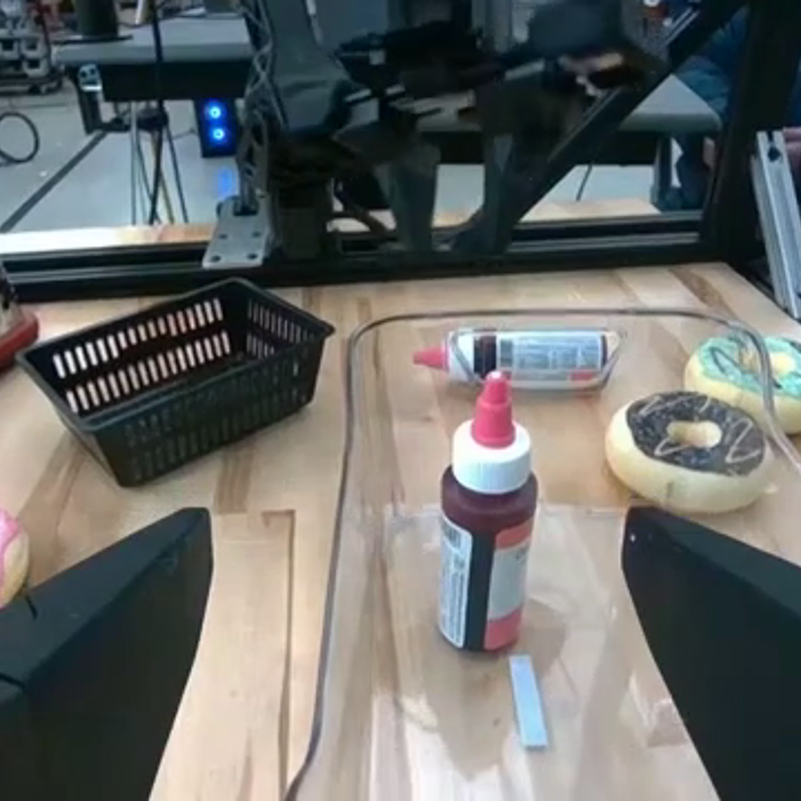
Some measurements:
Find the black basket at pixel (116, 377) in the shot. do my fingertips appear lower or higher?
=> lower
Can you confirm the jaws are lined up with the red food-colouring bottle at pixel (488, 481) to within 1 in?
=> no
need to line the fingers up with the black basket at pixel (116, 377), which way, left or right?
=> left
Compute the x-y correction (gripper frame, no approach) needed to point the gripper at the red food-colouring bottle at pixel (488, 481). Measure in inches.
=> right 1 in; down 2 in
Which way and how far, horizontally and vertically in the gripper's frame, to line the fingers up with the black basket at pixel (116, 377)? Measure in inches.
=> left 6 in; down 3 in
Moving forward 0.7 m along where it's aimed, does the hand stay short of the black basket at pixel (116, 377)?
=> no
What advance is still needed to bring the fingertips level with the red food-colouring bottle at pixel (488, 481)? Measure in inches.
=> 5 in
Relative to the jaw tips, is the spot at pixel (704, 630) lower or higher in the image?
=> lower
